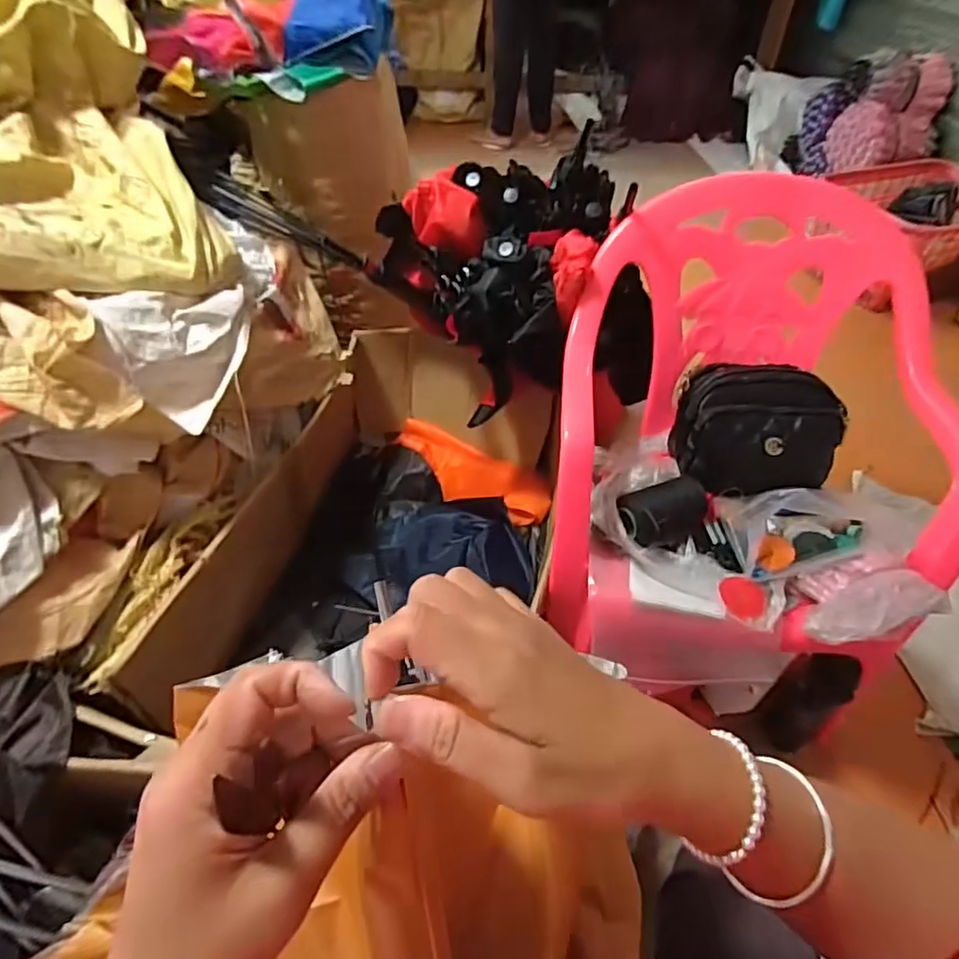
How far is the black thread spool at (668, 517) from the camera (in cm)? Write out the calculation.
Edge pixels: (617, 512), (708, 512)
Real size ≈ 11.6 cm
Size in pixels = 708 - 617 = 91 px
Focal length ≈ 580 px
Depth = focal length × real size / size in pixels = 580 × 11.6 / 91 = 73.9 cm
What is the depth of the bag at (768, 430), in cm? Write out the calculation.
Edge pixels: (670, 430), (846, 430)
Real size ≈ 23.4 cm
Size in pixels = 846 - 670 = 176 px
Depth = focal length × real size / size in pixels = 580 × 23.4 / 176 = 77.1 cm
